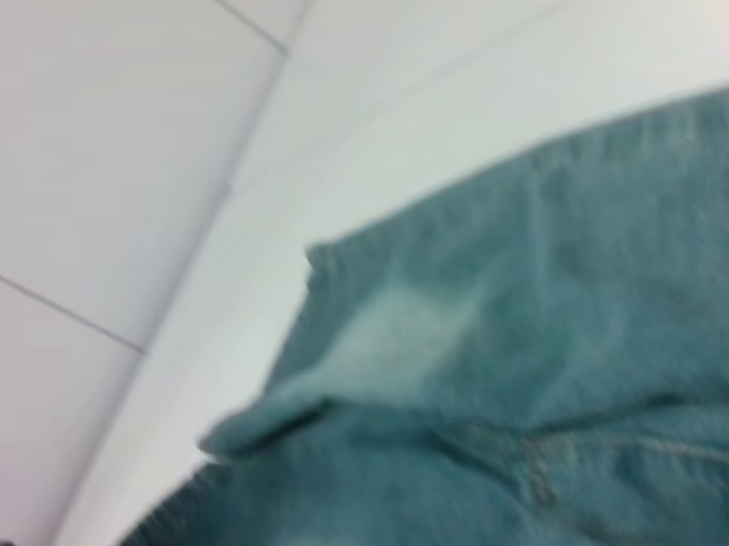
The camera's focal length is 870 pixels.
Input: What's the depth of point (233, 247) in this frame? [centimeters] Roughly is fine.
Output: 88cm.
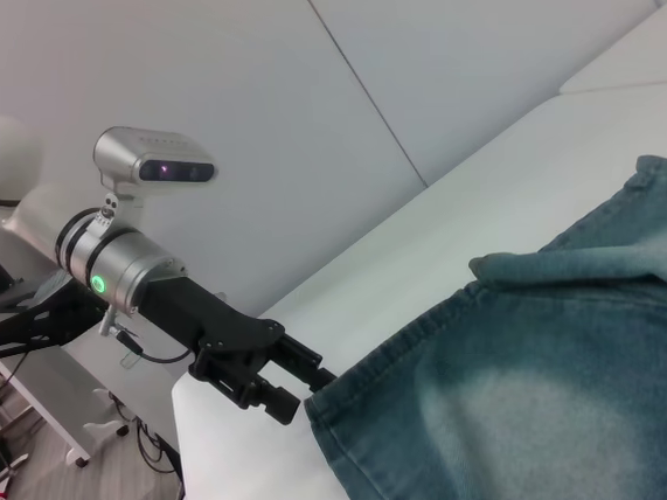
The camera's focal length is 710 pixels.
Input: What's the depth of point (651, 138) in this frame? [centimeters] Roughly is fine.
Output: 62cm.
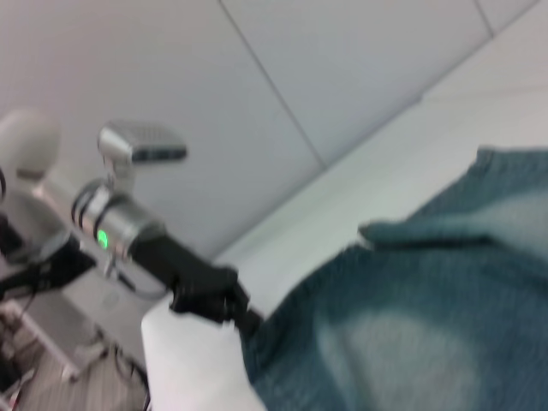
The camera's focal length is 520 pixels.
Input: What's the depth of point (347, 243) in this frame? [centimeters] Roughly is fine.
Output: 62cm.
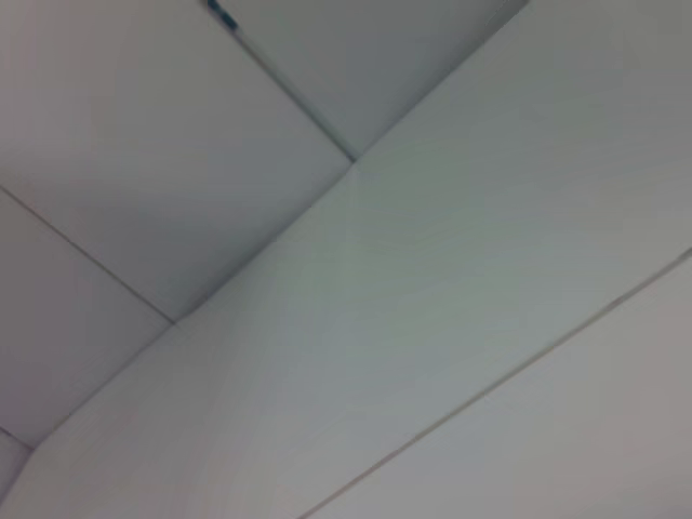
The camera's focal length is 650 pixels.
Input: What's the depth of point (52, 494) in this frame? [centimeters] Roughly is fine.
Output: 91cm.
